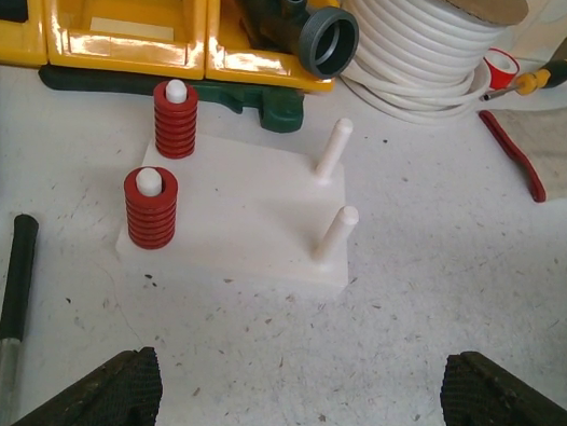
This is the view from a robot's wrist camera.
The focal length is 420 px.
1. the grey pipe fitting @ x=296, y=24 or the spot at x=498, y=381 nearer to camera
The spot at x=498, y=381 is closest.
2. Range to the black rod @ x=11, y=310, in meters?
Roughly 0.239 m from the viewpoint.
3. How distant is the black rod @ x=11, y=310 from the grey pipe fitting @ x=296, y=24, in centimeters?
That's roughly 29.4 cm.
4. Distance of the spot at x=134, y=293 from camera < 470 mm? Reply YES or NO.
YES
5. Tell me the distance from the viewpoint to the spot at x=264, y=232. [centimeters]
31.3 cm, roughly.
